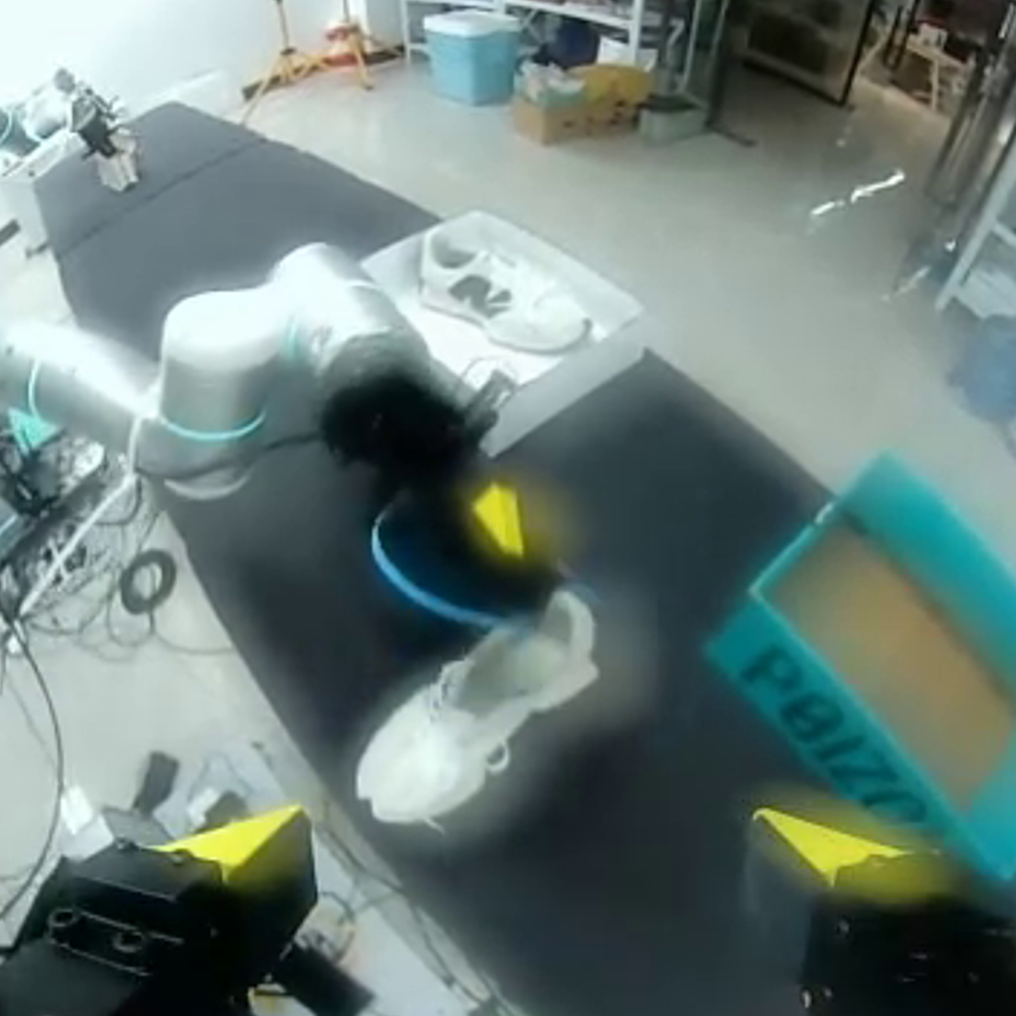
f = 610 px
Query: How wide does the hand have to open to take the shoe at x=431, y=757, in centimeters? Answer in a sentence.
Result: The estimated width of the shoe at x=431, y=757 is 8.7 cm.
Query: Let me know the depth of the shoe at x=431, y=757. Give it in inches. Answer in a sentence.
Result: In this image, the depth of the shoe at x=431, y=757 is roughly 20.8 in.
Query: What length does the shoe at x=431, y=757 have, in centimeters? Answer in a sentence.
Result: The span of the shoe at x=431, y=757 along its longest direction is 28.0 cm.
